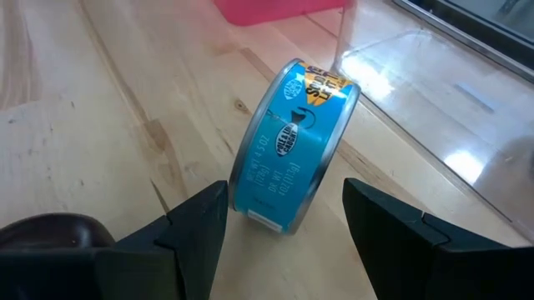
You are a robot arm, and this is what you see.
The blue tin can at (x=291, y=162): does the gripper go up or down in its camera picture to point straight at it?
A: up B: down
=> A
